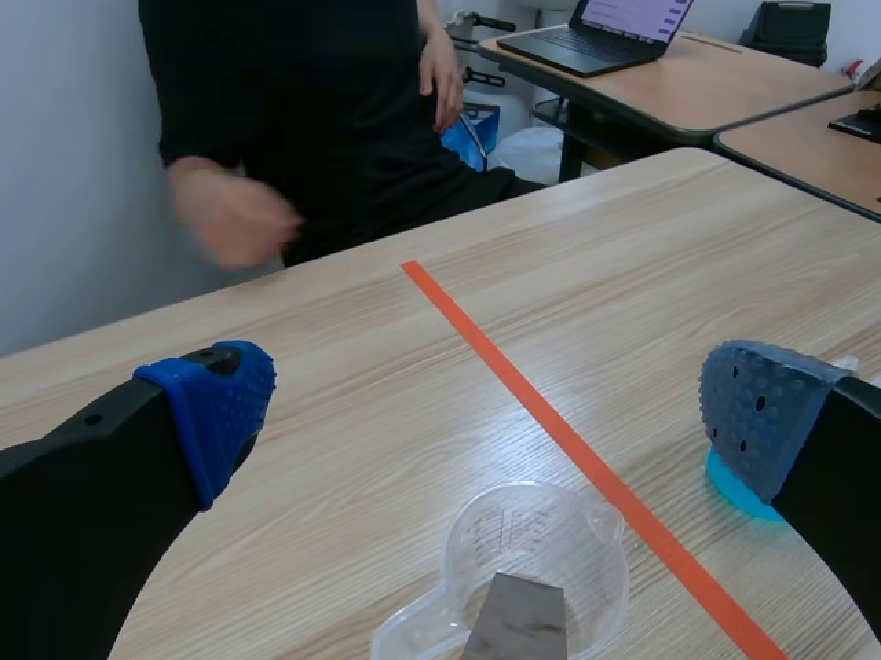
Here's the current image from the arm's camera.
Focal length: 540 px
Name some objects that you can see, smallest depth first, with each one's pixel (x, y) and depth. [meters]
1. orange tape strip: [753, 641], 0.317 m
2. blue plastic object: [735, 491], 0.367 m
3. laptop: [600, 36], 1.285 m
4. white plastic bag: [534, 154], 2.265 m

